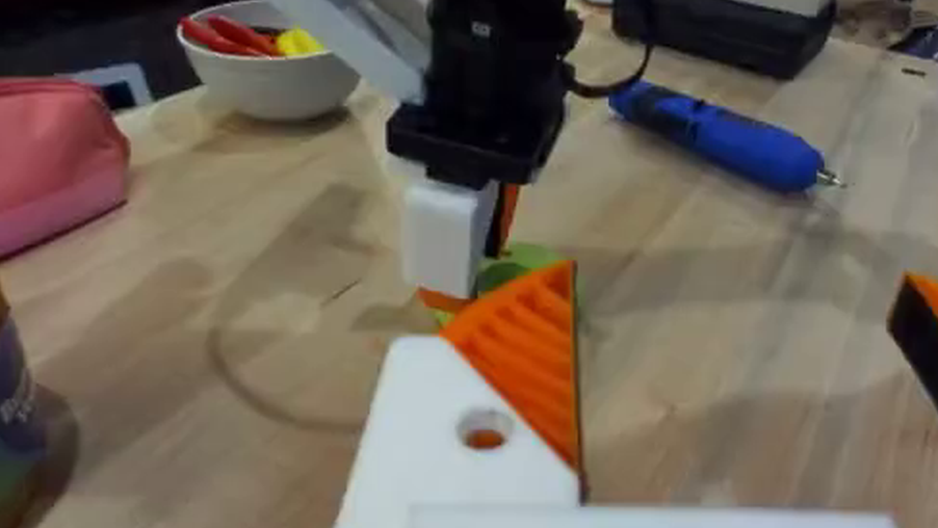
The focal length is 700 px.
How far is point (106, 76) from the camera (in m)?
1.378
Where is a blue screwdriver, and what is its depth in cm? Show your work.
Position in the image: (746, 145)
Endpoints: (718, 162), (737, 114)
Span in pixels = sqrt((737 - 718)^2 + (162 - 114)^2) = 52 px
Actual span ≈ 4.3 cm
Distance = focal length * actual span / span in pixels = 700 * 4.3 / 52 = 57.9 cm
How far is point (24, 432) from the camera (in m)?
0.287
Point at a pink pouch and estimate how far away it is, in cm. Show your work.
Position in the image: (45, 143)
Endpoints: (45, 79), (45, 239)
Span in pixels = 239 - 79 = 160 px
Actual span ≈ 10.6 cm
Distance = focal length * actual span / span in pixels = 700 * 10.6 / 160 = 46.4 cm
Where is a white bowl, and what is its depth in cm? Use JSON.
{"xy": [276, 87], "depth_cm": 55.4}
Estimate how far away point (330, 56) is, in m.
0.557
